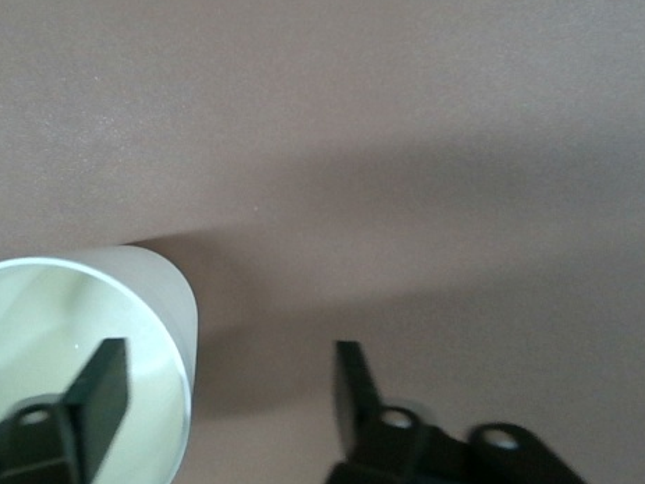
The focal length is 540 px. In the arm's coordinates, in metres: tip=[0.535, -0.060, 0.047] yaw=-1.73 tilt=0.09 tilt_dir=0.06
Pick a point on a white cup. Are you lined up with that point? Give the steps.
White cup: at (16, 328)
Spot straight below the gripper: (241, 333)
Offset right in the image ≈ -0.076 m
Offset up in the image ≈ 0.012 m
Image right, in the arm's axes = (cos(yaw), sin(yaw)) = (cos(-1.73), sin(-1.73)) = (-0.159, -0.987)
Image up, in the arm's axes = (-sin(yaw), cos(yaw)) = (0.987, -0.159)
Move = offset right × image right + offset up × image up = -0.076 × (-0.159, -0.987) + 0.012 × (0.987, -0.159) = (0.024, 0.073) m
Target = tip + move = (0.535, -0.060) + (0.024, 0.073) = (0.559, 0.013) m
Length of the move = √(0.024² + 0.073²) = 0.077 m
Lined up (within 0.02 m)? 0.077 ≥ 0.02, so no
